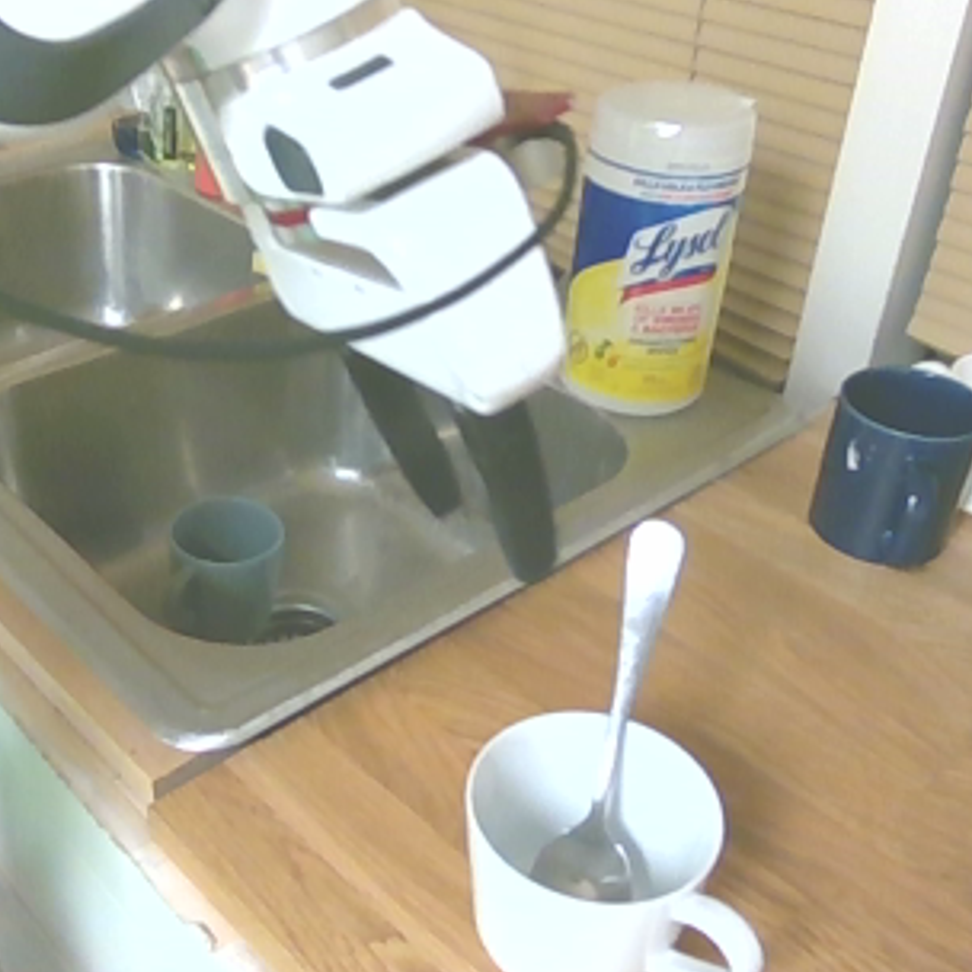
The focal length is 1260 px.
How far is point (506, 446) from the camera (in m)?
0.457
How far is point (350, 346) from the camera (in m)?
0.531
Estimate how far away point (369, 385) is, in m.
0.538
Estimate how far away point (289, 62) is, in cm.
40.5
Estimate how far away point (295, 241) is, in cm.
50.7
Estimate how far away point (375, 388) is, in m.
0.539
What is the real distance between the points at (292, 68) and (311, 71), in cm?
0.6
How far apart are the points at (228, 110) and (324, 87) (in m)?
0.037
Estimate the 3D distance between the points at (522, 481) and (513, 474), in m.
0.006
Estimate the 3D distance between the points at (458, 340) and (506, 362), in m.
0.018
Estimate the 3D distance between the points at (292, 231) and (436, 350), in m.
0.121
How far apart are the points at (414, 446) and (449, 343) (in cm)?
16.2
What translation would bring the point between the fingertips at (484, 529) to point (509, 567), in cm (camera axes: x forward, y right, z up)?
-4.5, 0.4, -1.5
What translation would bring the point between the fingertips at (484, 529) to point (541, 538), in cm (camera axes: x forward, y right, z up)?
-4.7, 1.6, -0.4
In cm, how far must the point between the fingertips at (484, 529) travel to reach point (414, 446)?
5.1
